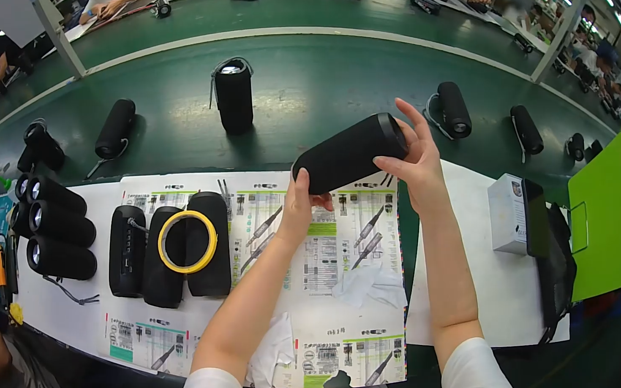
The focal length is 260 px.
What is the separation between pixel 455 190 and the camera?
485 mm

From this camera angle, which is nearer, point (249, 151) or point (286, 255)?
point (286, 255)

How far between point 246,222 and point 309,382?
287mm

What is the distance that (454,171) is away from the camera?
19.67 inches

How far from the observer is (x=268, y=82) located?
1.956ft

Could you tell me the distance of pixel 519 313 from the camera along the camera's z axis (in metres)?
0.36

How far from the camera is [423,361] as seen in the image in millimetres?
338

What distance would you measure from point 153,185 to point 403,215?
1.573 ft

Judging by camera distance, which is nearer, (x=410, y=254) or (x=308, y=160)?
(x=308, y=160)

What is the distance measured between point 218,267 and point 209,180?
0.569 feet

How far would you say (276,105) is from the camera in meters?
0.56

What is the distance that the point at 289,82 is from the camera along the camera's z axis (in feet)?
1.96

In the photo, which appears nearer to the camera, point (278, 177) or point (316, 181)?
point (316, 181)

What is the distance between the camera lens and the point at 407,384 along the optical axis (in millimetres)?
313

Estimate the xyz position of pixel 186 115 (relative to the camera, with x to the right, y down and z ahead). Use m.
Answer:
(-0.285, -0.187, 0.534)

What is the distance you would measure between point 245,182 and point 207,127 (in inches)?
6.80

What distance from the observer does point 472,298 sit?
30.7cm

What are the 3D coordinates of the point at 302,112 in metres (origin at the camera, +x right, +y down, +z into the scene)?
(-0.015, -0.180, 0.553)

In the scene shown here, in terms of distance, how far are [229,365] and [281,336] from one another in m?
0.10

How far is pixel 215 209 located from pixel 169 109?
34.9cm

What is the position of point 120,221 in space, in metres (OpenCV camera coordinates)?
(-0.316, 0.042, 0.346)
